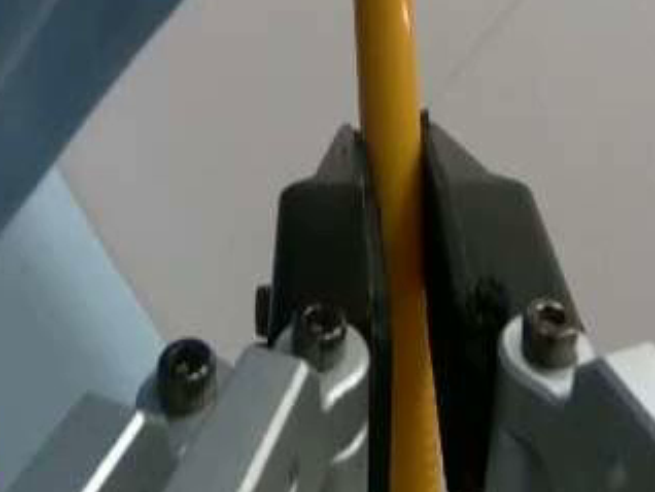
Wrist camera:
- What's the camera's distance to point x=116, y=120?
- Along the camera's viewing axis, point x=116, y=120 is 66.1 centimeters out.
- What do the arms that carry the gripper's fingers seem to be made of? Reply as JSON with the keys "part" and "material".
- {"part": "gripper arms", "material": "metal"}
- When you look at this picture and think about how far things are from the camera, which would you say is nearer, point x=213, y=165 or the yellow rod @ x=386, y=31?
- Of the yellow rod @ x=386, y=31 and point x=213, y=165, the one nearer the lens is the yellow rod @ x=386, y=31.
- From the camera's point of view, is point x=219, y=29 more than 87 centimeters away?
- no
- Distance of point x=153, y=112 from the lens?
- Measured from the camera, point x=153, y=112 is 66.5 centimeters away.
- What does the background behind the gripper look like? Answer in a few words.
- A plain, light greyish surface
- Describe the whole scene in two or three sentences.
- A gripper with two black fingers on silver arms is seen close up, with a long, smooth yellow-orange rod or tube running between the fingers. Dark bolts are visible on the arms. Behind them is a plain greyish surface, with blue and pale blue shapes along the left side.
